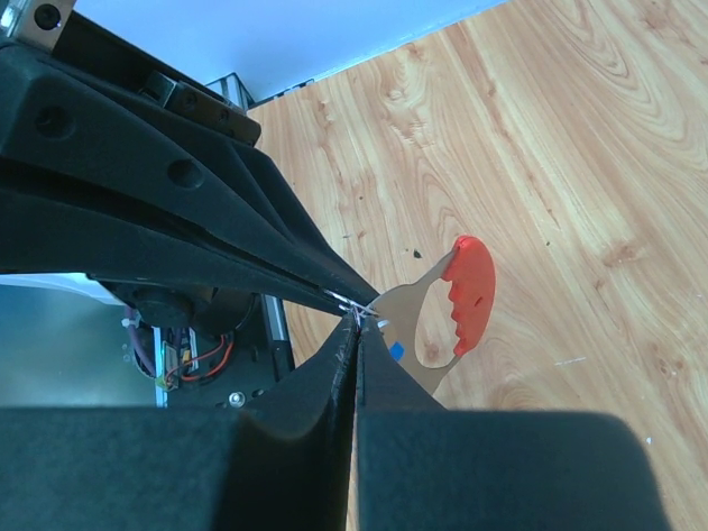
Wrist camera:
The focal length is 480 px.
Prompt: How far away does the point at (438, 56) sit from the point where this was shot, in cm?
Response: ~51.7 cm

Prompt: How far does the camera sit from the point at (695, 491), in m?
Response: ~0.297 m

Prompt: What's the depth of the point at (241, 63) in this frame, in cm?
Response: ~59.4 cm

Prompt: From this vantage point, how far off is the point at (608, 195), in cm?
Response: ~39.5 cm

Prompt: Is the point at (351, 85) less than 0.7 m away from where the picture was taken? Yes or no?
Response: yes

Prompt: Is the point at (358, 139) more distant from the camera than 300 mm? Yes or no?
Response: yes

